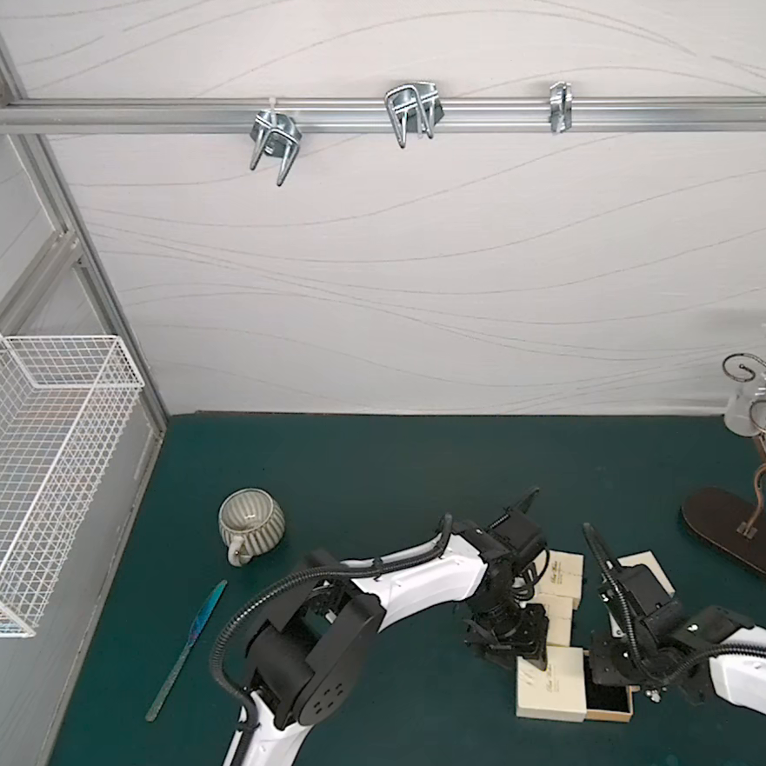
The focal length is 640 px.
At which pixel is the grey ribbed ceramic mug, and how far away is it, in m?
(251, 517), 1.074 m
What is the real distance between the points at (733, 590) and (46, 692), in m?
1.027
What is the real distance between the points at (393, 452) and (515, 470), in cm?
23.2
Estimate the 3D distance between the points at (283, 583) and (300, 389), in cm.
81.2
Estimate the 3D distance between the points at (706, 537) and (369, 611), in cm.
71.7
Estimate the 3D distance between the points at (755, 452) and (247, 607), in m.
1.055
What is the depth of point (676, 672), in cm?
62.1
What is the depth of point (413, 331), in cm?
112.9
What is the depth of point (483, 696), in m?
0.875
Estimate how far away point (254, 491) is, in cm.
103.9
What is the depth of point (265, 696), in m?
0.566
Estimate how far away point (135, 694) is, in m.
0.885
